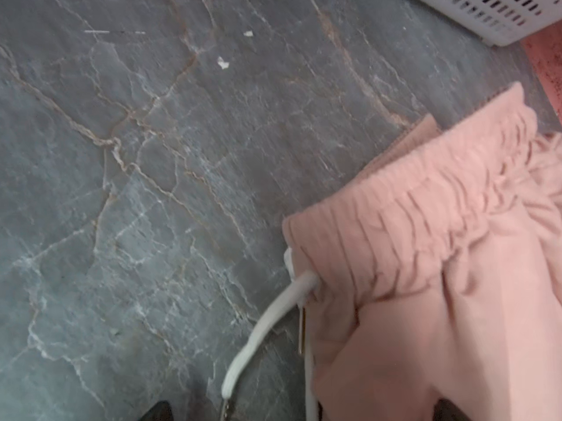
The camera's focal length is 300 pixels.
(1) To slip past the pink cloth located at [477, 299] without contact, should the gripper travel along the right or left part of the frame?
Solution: Left.
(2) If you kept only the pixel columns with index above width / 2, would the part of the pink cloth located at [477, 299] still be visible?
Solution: Yes.
